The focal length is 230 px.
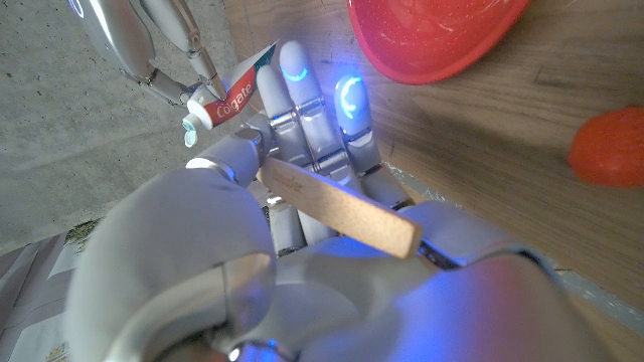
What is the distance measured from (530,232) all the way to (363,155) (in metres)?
0.20

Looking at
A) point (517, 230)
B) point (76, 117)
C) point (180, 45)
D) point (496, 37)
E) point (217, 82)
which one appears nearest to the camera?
point (496, 37)

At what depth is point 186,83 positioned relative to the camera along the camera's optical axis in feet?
2.61

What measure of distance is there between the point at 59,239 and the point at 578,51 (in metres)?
1.19

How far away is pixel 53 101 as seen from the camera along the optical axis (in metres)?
0.65

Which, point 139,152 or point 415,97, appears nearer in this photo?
point 415,97

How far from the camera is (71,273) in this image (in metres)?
0.61

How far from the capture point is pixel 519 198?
7.98 inches

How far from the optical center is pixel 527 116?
0.584 ft

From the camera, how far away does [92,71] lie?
66.5 cm

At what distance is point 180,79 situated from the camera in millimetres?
782

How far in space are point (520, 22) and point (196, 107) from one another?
0.33m

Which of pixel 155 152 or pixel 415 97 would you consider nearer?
pixel 415 97

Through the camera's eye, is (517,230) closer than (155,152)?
Yes

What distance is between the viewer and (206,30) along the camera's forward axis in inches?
29.92

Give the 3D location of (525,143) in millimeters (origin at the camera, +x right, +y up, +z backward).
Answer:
(172, 32, -185)

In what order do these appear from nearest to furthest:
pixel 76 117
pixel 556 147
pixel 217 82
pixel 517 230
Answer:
pixel 556 147
pixel 517 230
pixel 217 82
pixel 76 117

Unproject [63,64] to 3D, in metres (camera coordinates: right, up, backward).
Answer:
(-0.708, 0.312, -0.631)

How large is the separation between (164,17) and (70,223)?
0.95m

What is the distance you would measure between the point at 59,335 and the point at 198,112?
57.2cm

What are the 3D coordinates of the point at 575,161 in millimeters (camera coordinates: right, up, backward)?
(159, 14, -139)

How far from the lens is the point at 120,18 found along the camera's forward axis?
21.3 cm

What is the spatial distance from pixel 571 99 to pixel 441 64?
0.284ft
